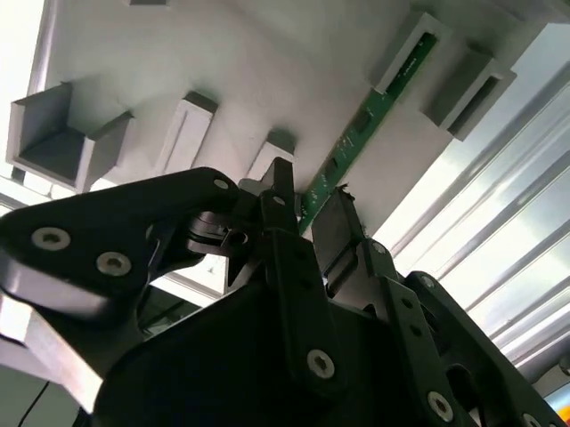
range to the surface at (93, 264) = 6.5cm
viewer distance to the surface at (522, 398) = 8.3cm
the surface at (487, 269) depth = 24.5cm
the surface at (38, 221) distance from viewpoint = 6.8cm
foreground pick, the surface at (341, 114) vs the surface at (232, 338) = The surface at (232, 338)
